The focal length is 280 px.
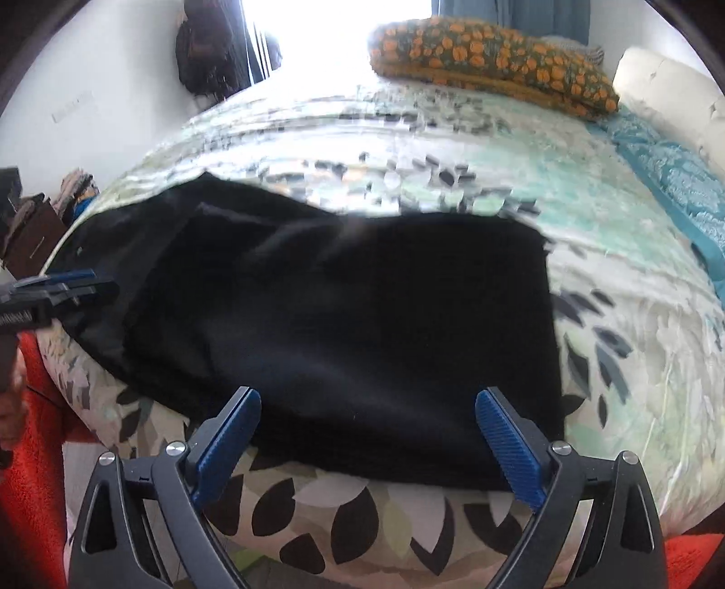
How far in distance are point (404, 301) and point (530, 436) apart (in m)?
0.106

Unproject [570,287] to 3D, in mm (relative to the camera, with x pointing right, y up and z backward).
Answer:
(176, 21, -194)

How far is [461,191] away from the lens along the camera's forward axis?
0.283 metres

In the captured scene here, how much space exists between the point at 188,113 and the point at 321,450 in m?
2.873

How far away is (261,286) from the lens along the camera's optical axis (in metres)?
0.174

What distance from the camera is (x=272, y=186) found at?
0.299 metres

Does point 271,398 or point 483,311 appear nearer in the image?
point 271,398

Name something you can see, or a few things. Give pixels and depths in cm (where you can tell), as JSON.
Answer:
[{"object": "floral cover", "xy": [453, 172], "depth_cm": 31.2}, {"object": "window", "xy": [325, 34]}, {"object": "orange-patterned pillow", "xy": [494, 59]}, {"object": "teal pillow", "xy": [671, 172]}, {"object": "orange rug", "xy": [32, 453]}]

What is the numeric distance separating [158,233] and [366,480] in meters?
0.308

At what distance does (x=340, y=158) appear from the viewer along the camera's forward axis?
33.7 cm

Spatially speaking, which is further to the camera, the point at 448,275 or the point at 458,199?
the point at 458,199

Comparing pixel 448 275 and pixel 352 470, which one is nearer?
pixel 352 470

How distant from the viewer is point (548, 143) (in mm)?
427

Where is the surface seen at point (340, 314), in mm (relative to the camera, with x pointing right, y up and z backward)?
(-15, -1, -162)

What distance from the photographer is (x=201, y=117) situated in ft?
2.367

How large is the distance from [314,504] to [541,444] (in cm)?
11.1

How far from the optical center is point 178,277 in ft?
0.567

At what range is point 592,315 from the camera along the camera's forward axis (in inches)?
6.91
